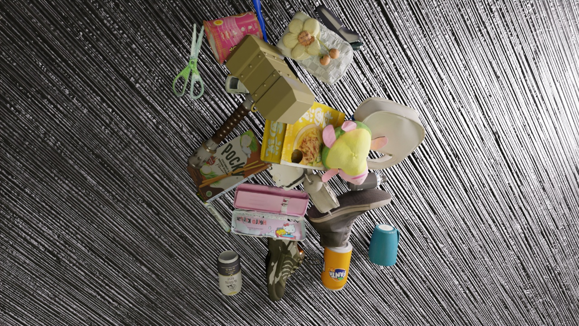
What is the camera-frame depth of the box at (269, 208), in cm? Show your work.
Edge pixels: (233, 205), (305, 213)
Actual size across the view ≈ 19.2 cm
Size in pixels = sqrt((305 - 233)^2 + (213 - 205)^2) = 72 px
Focal length ≈ 420 px
Depth = focal length * actual size / size in pixels = 420 * 19.2 / 72 = 112.0 cm
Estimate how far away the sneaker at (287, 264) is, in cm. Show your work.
Edge pixels: (284, 239), (278, 300)
Actual size across the view ≈ 17.1 cm
Size in pixels = sqrt((284 - 278)^2 + (300 - 239)^2) = 61 px
Depth = focal length * actual size / size in pixels = 420 * 17.1 / 61 = 117.7 cm
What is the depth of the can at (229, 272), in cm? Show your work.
Edge pixels: (227, 250), (231, 295)
Actual size across the view ≈ 12.7 cm
Size in pixels = sqrt((231 - 227)^2 + (295 - 250)^2) = 45 px
Depth = focal length * actual size / size in pixels = 420 * 12.7 / 45 = 118.5 cm
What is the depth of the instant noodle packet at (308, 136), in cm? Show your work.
Edge pixels: (261, 159), (344, 113)
Actual size across the view ≈ 23.1 cm
Size in pixels = sqrt((344 - 261)^2 + (159 - 113)^2) = 95 px
Depth = focal length * actual size / size in pixels = 420 * 23.1 / 95 = 102.1 cm
